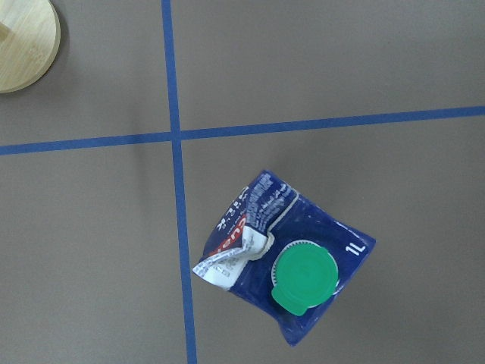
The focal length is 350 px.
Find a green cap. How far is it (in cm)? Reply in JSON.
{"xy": [307, 271], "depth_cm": 17.5}
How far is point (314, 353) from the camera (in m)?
0.368
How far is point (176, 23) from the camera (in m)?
0.383
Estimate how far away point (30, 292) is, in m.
0.376
